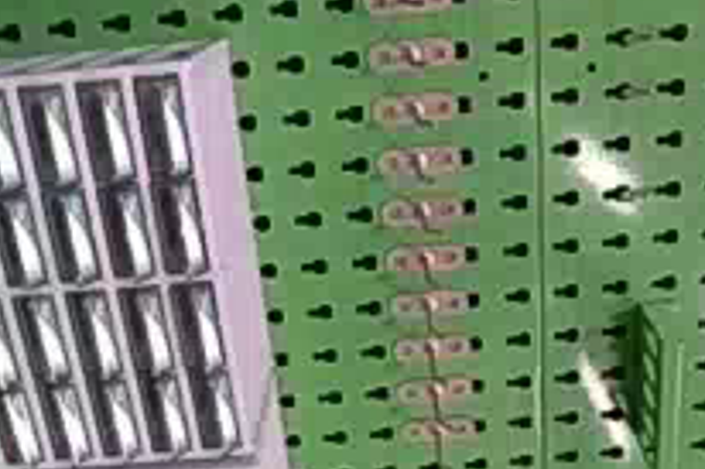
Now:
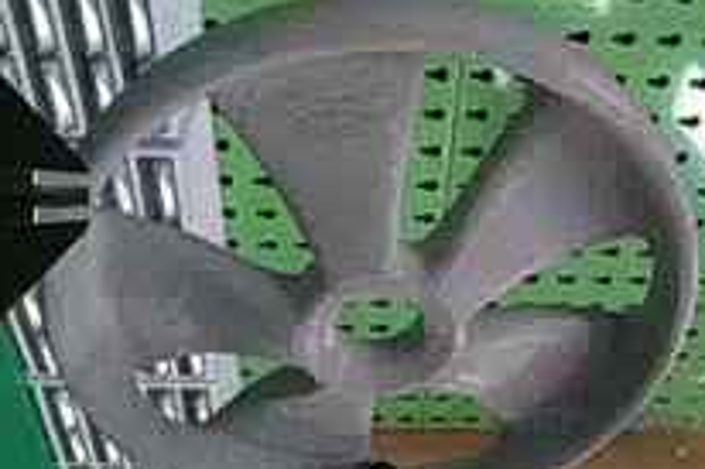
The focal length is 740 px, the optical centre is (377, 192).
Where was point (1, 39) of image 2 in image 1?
[62, 369]
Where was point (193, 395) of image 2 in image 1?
out of view
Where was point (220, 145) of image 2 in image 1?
[290, 441]
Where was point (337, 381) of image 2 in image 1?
out of view
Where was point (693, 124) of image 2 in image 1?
out of view
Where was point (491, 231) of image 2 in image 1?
out of view
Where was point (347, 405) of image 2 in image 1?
out of view
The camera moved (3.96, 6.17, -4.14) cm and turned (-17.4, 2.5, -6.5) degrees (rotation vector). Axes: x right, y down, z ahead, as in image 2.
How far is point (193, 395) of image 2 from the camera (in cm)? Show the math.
Same point in image 1: out of view, so can't triangulate
Estimated depth ≈ 92.4 cm
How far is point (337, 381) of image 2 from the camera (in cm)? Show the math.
Same point in image 1: out of view, so can't triangulate
Estimated depth ≈ 33.6 cm
